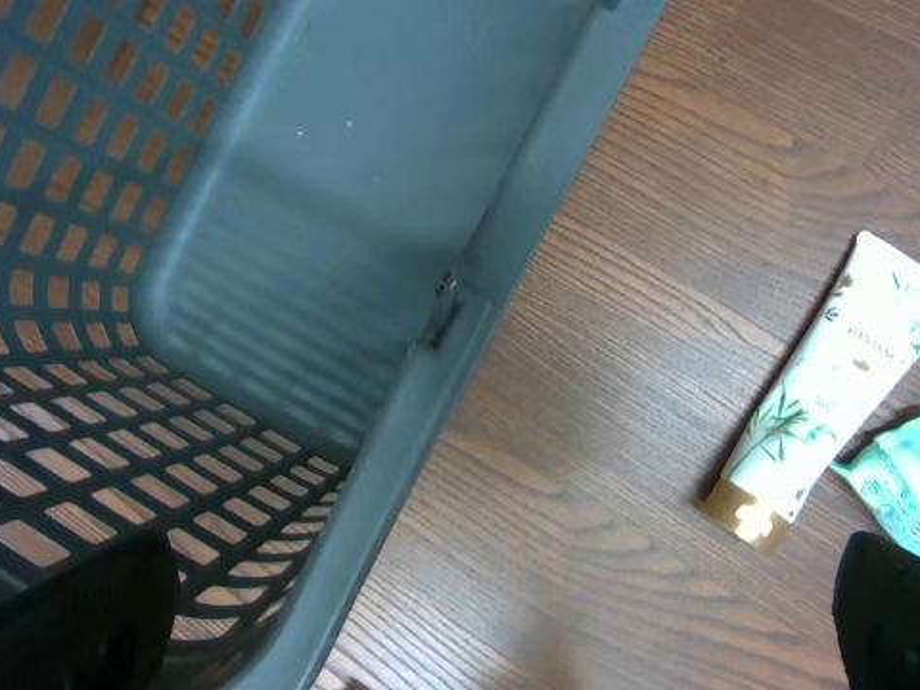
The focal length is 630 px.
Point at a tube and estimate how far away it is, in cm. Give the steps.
Pixel: (892, 305)
Opposite edges: (745, 541), (916, 264)
Span in the image = √((916 - 745)² + (541 - 264)²) = 326 px
True span ≈ 21.2 cm
Distance from the camera = focal length × true span / span in the image = 630 × 21.2 / 326 = 41.0 cm
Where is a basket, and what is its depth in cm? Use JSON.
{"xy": [223, 192], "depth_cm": 46.3}
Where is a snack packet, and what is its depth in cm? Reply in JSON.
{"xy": [913, 476], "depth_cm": 37.5}
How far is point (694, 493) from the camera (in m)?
0.42
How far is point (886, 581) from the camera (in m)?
0.08
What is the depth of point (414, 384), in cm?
16.0
